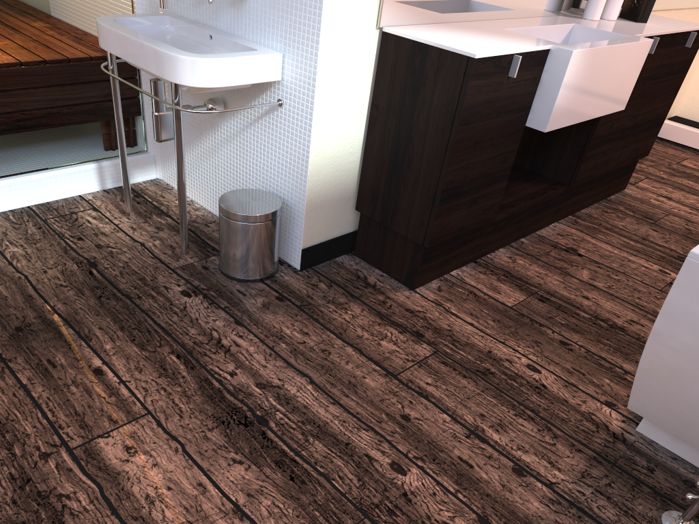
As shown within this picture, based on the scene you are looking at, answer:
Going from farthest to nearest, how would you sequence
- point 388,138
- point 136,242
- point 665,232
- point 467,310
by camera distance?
point 665,232
point 136,242
point 467,310
point 388,138

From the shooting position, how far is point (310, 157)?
200 cm

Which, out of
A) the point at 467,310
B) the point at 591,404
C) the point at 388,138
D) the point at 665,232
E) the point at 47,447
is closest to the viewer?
the point at 47,447

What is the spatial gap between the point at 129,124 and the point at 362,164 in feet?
3.70

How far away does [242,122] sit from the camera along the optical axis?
86.6 inches

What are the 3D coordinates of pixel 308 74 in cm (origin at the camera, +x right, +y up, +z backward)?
(-13, 65, -187)

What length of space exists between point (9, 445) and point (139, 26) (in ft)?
4.87

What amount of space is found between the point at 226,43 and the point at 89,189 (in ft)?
3.34

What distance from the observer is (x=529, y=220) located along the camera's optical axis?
2.65 meters

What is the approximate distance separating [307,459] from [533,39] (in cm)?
153

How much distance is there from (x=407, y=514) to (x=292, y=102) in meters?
1.30

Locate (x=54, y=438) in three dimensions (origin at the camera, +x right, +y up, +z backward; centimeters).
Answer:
(-74, -38, -151)

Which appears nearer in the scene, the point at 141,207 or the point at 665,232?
the point at 141,207

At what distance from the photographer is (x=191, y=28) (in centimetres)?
213

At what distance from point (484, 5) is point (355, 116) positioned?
0.67m

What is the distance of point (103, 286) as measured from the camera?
6.75 feet

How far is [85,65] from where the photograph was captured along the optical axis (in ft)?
7.79

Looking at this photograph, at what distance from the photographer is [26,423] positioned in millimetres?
1539

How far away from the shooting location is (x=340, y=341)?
1.95 meters

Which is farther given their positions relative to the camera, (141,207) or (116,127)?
(141,207)

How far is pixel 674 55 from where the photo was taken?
2.75 metres

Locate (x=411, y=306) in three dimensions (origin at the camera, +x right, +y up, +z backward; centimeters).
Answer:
(22, -7, -216)

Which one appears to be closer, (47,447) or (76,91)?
(47,447)
